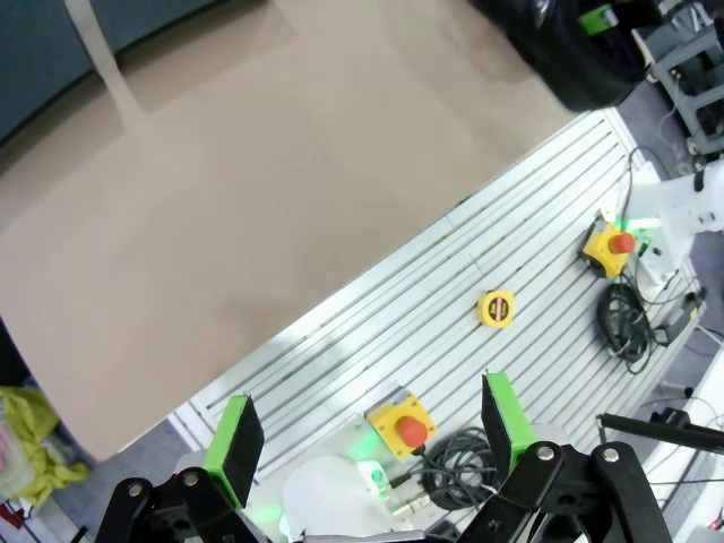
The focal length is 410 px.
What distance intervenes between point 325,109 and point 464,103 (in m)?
0.19

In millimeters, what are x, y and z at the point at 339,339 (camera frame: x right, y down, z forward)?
(-37, 91, 599)

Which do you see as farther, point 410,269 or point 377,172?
point 410,269

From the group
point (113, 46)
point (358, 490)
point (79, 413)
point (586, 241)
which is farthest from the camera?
point (586, 241)

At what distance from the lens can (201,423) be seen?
0.55 meters

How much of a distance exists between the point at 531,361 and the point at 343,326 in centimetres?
34.0

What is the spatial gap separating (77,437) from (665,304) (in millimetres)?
1086

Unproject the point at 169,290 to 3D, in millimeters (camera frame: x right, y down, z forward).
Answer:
(-215, 13, 418)

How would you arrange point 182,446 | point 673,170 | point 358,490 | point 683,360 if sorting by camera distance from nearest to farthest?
point 358,490 < point 182,446 < point 683,360 < point 673,170

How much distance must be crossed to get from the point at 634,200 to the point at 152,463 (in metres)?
1.59

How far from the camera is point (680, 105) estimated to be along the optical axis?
1765 mm

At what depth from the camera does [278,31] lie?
458mm

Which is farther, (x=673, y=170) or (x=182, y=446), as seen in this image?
(x=673, y=170)

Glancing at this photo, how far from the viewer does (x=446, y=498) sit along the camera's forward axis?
23.20 inches

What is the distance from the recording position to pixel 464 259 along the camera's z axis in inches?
25.59

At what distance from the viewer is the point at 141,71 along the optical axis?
0.42m

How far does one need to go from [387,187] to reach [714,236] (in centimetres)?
251.7

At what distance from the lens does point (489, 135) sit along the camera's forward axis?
1.705 feet

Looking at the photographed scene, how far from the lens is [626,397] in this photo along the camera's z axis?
725 millimetres

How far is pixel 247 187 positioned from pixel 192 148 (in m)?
0.08

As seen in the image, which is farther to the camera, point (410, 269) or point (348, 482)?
point (410, 269)

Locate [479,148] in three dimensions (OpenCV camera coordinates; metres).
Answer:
(0.151, -0.171, 0.515)

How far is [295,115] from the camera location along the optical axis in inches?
18.10
